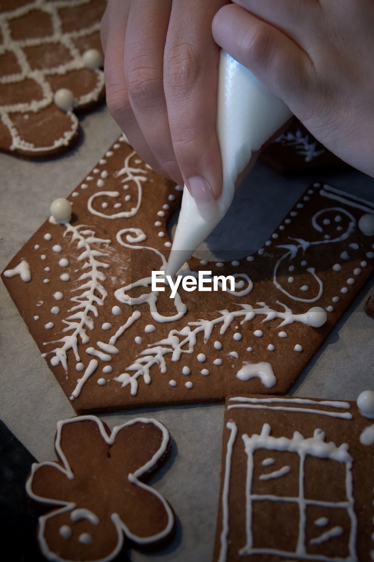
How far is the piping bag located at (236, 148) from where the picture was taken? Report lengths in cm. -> 31.5 cm.
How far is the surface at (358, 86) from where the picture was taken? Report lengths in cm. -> 30.2 cm.
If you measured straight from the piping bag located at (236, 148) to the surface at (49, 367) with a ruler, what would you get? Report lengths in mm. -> 108 mm.
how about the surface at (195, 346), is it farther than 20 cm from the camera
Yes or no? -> Yes.
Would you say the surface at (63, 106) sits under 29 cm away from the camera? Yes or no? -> No.
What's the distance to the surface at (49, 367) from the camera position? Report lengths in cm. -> 33.6 cm.
